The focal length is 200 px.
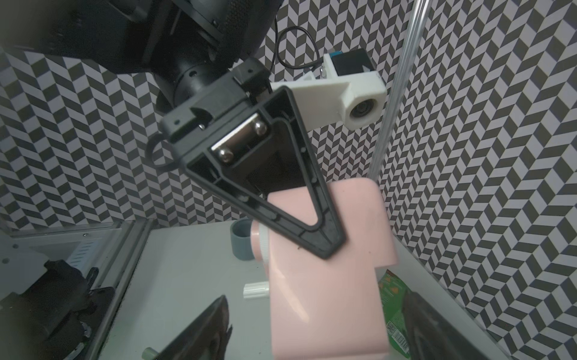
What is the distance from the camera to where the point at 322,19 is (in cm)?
49.0

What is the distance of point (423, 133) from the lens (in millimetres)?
561

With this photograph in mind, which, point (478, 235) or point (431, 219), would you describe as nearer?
point (478, 235)

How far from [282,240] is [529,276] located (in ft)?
1.729

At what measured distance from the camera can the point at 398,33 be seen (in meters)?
0.561

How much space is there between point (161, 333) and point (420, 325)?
43.6 centimetres

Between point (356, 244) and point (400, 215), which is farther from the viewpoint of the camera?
point (400, 215)

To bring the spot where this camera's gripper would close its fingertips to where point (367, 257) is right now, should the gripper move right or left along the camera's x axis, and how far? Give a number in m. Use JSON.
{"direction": "right", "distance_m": 0.025}

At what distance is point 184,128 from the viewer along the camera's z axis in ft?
0.359

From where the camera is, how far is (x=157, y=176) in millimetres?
525

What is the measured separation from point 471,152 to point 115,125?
2.606 ft

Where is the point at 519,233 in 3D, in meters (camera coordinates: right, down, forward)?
(0.416, 0.083, 0.381)

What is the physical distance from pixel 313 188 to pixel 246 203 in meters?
0.035

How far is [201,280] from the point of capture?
440 mm

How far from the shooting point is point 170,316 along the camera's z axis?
1.219 feet

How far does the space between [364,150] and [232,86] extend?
27.47 inches

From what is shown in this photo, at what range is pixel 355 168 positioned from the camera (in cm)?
77.9

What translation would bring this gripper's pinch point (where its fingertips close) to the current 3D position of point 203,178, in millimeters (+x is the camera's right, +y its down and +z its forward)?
(-54, -55, 9)

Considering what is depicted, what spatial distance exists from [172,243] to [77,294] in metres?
0.218

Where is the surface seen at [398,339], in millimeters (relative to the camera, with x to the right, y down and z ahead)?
(192, 277, 392)

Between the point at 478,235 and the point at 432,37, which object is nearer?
the point at 478,235

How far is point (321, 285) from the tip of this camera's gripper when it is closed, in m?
0.016

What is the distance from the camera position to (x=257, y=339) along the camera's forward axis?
1.181 feet

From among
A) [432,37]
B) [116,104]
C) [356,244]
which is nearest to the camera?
[356,244]

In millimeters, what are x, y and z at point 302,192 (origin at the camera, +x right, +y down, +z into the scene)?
(2, 3, 103)

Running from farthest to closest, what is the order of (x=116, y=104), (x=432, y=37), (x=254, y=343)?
(x=432, y=37) → (x=116, y=104) → (x=254, y=343)

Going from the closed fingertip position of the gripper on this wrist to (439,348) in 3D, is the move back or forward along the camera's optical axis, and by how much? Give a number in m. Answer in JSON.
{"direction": "back", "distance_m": 0.030}
